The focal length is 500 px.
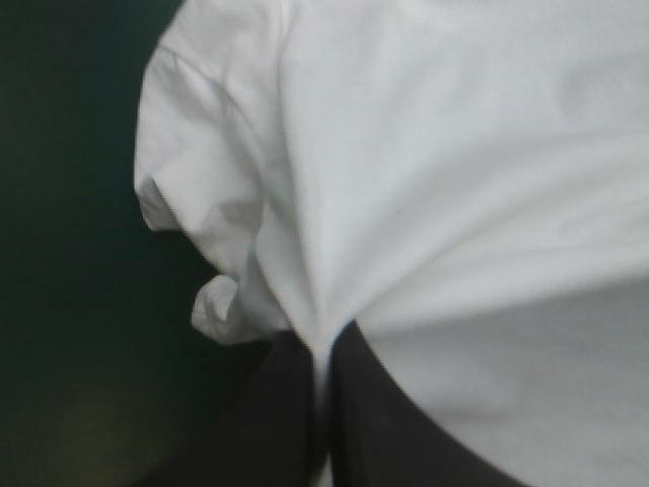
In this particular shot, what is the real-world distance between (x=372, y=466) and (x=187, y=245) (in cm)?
23.9

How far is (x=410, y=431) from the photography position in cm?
7.1

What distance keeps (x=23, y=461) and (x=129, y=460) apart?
0.185 ft

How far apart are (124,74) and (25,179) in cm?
8.2

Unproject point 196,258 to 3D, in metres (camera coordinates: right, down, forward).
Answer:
(-0.071, 0.023, 0.286)

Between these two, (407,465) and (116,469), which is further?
(116,469)

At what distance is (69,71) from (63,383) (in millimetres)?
177

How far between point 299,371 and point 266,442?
0.022 metres

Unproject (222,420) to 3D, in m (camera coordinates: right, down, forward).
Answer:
(-0.014, 0.030, 0.074)

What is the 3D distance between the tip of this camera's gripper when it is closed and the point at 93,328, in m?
0.208

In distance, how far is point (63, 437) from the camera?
0.902 ft

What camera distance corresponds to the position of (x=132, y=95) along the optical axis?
29.5 centimetres

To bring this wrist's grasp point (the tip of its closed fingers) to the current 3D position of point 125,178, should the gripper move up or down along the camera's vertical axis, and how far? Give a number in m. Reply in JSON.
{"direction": "up", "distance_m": 0.055}

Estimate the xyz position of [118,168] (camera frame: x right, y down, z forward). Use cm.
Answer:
(-11.6, -2.9, 29.1)

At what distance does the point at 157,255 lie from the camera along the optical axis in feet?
0.937

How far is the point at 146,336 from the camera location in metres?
0.281

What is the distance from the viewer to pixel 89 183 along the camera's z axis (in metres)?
0.289

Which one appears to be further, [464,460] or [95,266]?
[95,266]

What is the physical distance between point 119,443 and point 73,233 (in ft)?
0.389

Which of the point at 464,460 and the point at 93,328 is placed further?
the point at 93,328

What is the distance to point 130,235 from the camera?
0.287 m

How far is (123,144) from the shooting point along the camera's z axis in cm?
29.2

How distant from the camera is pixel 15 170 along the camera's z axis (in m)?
0.289

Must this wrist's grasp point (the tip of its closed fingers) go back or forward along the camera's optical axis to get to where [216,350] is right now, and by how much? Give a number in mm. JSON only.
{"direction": "forward", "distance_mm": 161}

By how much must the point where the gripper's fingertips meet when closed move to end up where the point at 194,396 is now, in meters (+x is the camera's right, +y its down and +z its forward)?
(-0.071, 0.067, 0.159)
